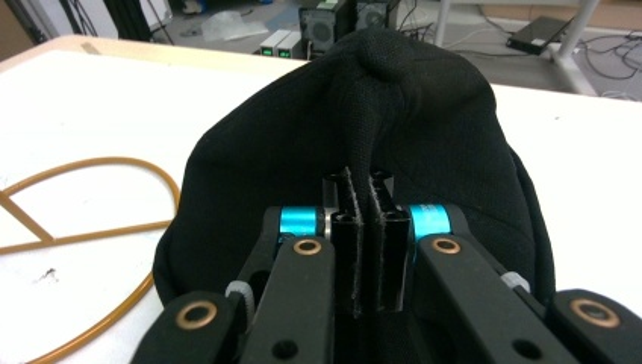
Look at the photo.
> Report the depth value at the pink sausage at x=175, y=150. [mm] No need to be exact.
I can't spot any pink sausage.
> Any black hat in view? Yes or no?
Yes.
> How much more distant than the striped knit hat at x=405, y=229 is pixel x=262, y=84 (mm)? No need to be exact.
No striped knit hat in view, so I can't say.
